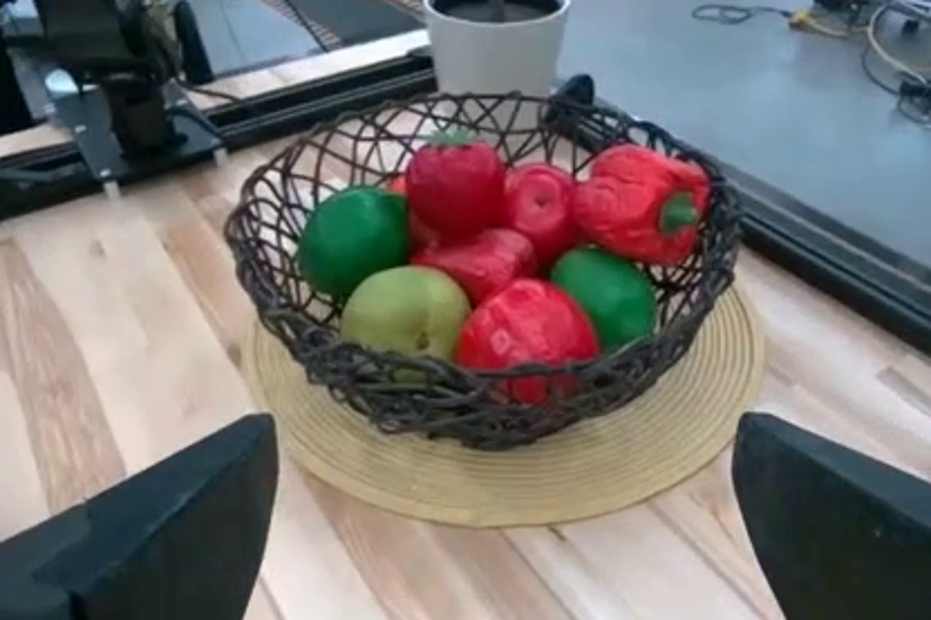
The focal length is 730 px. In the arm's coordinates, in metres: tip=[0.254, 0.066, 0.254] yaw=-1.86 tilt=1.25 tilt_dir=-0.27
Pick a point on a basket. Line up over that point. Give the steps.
Basket: pixel (477, 251)
Spot straight below the gripper: below the image
Gap right in the image ≈ 0.001 m
Gap up in the image ≈ 0.317 m
Image right, in the arm's axes = (cos(yaw), sin(yaw)) = (cos(-1.86), sin(-1.86)) = (-0.285, -0.958)
Image up, in the arm's axes = (-sin(yaw), cos(yaw)) = (0.958, -0.285)
Move = gap right · image right + gap up · image up = 0.001 · (-0.285, -0.958) + 0.317 · (0.958, -0.285) = (0.303, -0.091) m
Goal = tip + move = (0.254, 0.066) + (0.303, -0.091) = (0.557, -0.025) m
Length of the move = √(0.303² + (-0.091)²) = 0.316 m
Already lined up (within 0.02 m)? 0.316 ≥ 0.02, so no
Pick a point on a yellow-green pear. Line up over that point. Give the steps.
Yellow-green pear: pixel (406, 314)
Spot straight below the gripper: below the image
Gap right in the image ≈ -0.043 m
Gap up in the image ≈ 0.261 m
Image right, in the arm's axes = (cos(yaw), sin(yaw)) = (cos(-1.86), sin(-1.86)) = (-0.285, -0.958)
Image up, in the arm's axes = (-sin(yaw), cos(yaw)) = (0.958, -0.285)
Move = gap right · image right + gap up · image up = -0.043 · (-0.285, -0.958) + 0.261 · (0.958, -0.285) = (0.262, -0.033) m
Goal = tip + move = (0.254, 0.066) + (0.262, -0.033) = (0.516, 0.033) m
Length of the move = √(0.262² + (-0.033)²) = 0.264 m
Already lined up (within 0.02 m)? 0.264 ≥ 0.02, so no
